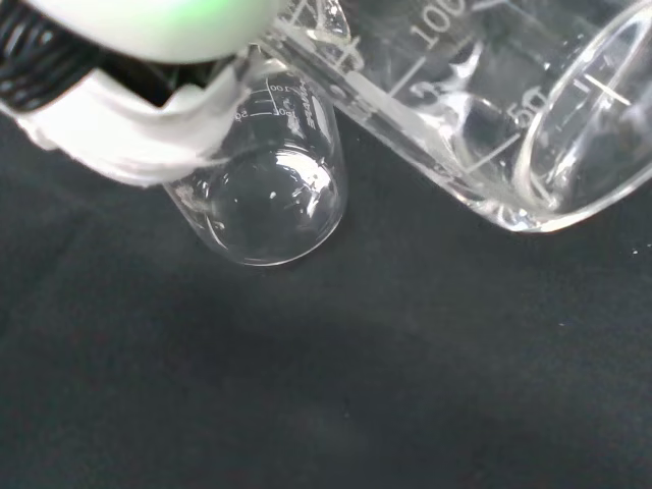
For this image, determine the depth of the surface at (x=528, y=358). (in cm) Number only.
20.5
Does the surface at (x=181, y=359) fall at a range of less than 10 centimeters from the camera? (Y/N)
N
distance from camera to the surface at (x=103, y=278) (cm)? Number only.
24.1
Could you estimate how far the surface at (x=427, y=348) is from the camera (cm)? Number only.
21.1
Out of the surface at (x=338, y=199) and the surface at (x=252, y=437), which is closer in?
surface at (x=252, y=437)
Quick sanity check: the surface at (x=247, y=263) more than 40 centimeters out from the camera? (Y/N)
N
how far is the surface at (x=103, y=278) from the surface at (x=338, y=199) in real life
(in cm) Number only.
9.6
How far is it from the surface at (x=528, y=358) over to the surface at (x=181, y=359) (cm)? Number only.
11.8
